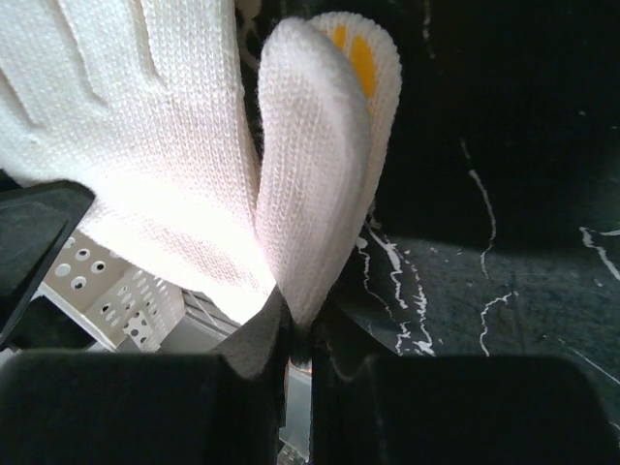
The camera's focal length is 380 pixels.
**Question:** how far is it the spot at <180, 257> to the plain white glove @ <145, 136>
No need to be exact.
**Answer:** 52 millimeters

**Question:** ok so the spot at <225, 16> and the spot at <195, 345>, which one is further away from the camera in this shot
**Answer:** the spot at <195, 345>

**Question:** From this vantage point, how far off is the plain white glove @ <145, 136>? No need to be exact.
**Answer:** 128 millimeters

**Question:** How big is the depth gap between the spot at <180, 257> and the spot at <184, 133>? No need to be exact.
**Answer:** 36 millimeters

